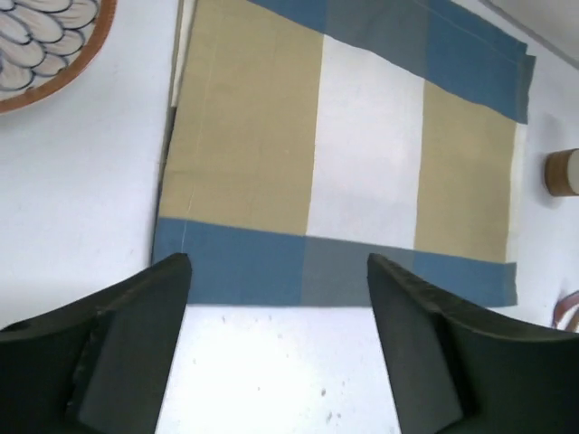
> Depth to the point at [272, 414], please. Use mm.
around 319 millimetres
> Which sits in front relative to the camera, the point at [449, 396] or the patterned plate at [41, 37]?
the point at [449, 396]
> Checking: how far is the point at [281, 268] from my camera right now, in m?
around 0.320 metres
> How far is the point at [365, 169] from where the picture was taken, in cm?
around 36.6 centimetres
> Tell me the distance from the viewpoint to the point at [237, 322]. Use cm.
around 30.3 centimetres
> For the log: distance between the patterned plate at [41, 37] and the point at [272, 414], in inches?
around 13.5 inches
